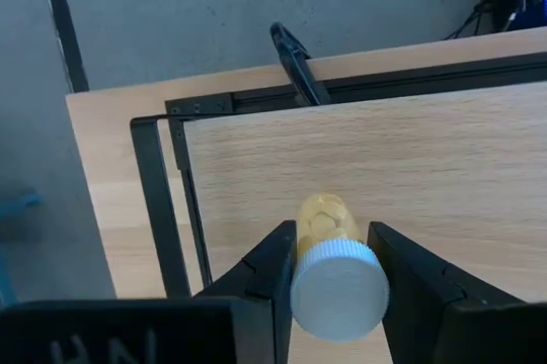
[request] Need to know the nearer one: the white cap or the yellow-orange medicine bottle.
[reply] The white cap.
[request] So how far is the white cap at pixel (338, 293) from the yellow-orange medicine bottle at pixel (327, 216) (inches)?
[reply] About 1.6 inches.
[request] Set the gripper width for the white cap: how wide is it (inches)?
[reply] About 0.9 inches.
